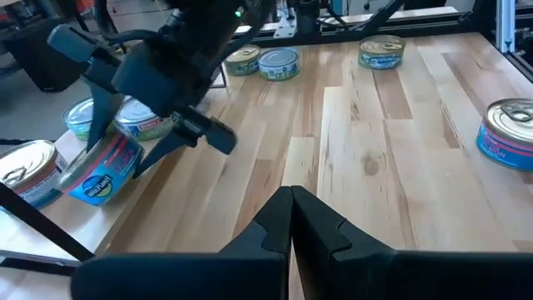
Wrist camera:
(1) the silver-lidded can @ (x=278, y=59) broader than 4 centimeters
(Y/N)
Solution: Y
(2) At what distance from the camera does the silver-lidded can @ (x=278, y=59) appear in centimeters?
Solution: 53.8 centimeters
